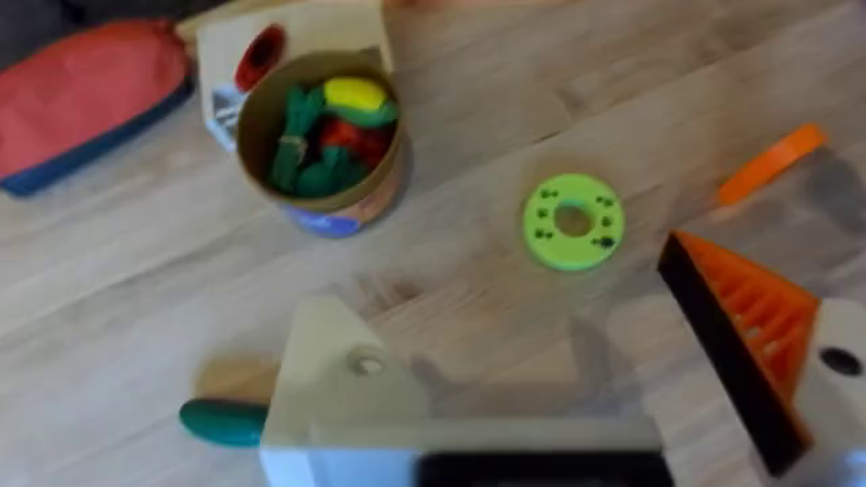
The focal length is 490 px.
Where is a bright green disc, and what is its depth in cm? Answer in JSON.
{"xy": [573, 222], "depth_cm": 48.1}
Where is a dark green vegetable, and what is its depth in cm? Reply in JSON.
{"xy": [222, 422], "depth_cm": 41.1}
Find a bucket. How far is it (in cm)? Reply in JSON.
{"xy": [321, 142], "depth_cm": 45.6}
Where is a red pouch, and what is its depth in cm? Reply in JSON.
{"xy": [88, 94], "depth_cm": 47.8}
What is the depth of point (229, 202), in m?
0.52
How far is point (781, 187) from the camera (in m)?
0.49
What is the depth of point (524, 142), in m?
0.53
